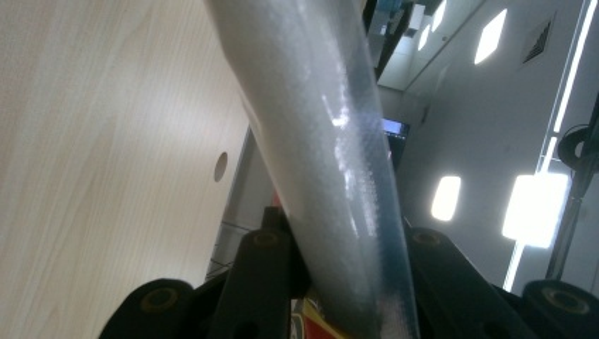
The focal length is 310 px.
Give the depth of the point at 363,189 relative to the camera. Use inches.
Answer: Somewhere near 2.6 inches.
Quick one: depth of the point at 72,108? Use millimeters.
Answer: 186 millimeters, roughly.
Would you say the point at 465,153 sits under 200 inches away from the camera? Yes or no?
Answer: Yes.
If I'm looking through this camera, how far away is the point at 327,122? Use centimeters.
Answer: I'd estimate 6.2 centimeters.
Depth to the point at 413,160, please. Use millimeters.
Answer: The point at 413,160 sits about 3933 millimeters away.
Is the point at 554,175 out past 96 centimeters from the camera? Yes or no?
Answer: Yes.
